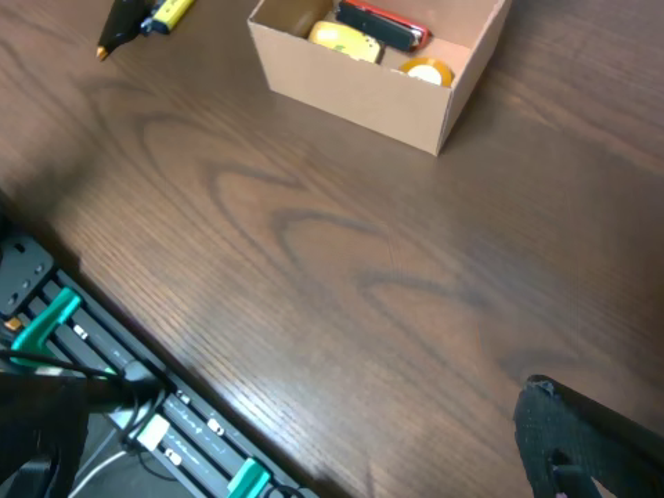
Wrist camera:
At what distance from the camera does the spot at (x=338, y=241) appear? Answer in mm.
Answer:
419
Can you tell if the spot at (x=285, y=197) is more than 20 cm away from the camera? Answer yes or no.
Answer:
yes
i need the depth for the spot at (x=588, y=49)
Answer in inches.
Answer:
18.1
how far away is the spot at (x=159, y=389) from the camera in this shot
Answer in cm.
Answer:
37.0
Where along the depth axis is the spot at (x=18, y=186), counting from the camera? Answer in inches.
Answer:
18.6
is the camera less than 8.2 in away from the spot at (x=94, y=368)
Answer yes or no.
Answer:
no
